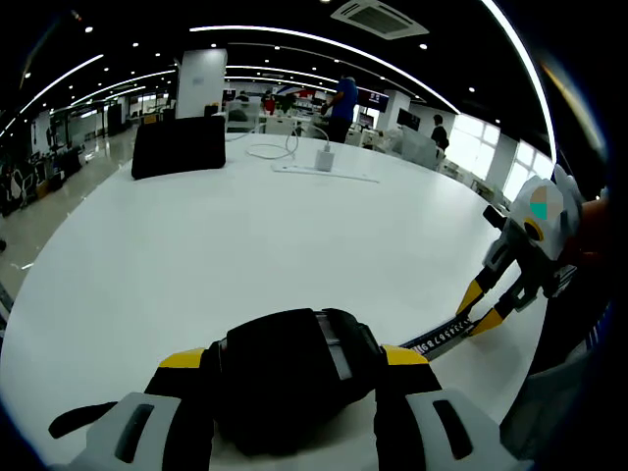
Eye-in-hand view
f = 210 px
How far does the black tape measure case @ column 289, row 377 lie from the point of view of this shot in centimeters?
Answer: 6.0 cm
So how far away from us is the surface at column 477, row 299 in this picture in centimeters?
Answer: 17.3 cm
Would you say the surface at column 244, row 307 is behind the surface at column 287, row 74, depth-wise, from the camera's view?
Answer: No
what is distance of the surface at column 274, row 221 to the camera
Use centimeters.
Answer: 27.9 cm
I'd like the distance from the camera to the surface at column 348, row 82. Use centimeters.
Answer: 199.0 cm
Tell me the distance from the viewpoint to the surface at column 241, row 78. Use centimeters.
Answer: 439.0 cm
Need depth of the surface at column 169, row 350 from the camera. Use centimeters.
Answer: 12.0 cm
